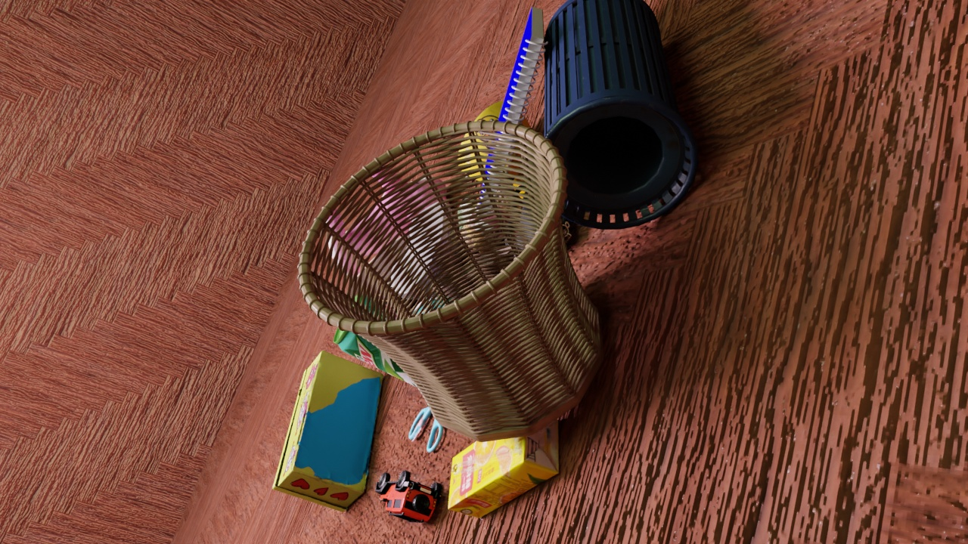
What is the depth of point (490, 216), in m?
0.913
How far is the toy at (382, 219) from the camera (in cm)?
119.5
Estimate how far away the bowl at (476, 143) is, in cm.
98.1
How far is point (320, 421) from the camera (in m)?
1.040
